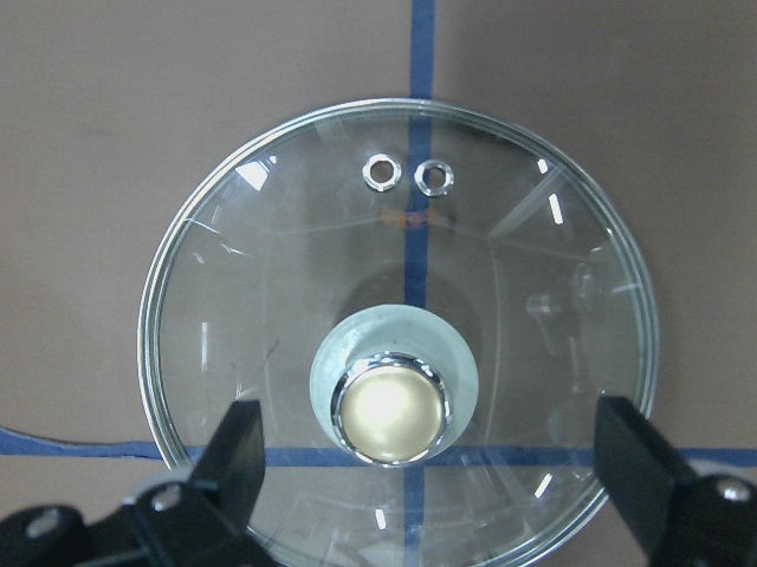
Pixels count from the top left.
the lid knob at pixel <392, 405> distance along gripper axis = 1.4 in
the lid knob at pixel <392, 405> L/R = left
